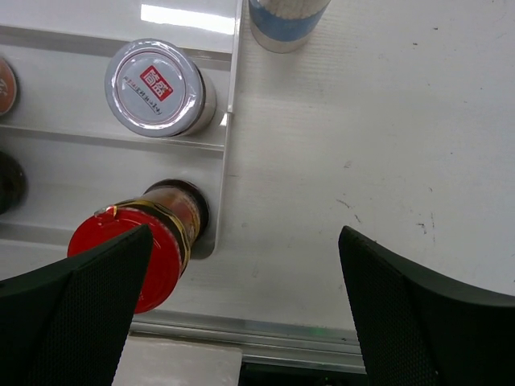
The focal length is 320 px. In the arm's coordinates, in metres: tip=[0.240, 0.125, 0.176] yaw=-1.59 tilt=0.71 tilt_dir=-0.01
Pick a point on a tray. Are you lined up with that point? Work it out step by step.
Tray: at (84, 164)
Spot straight below the gripper: (254, 184)
Gap right in the picture ≈ -0.165 m
Gap up in the picture ≈ 0.020 m
Picture right, in the arm's axes = (cos(yaw), sin(yaw)) = (cos(-1.59), sin(-1.59)) = (-0.019, -1.000)
Picture up, in the arm's axes = (-sin(yaw), cos(yaw)) = (1.000, -0.019)
Move = gap right · picture right + gap up · picture up = -0.165 · (-0.019, -1.000) + 0.020 · (1.000, -0.019) = (0.023, 0.165) m
Target = tip + move = (0.240, 0.125) + (0.023, 0.165) = (0.263, 0.290) m
Length of the move = √(0.023² + 0.165²) = 0.167 m
Lined up (within 0.02 m)? 0.167 ≥ 0.02, so no
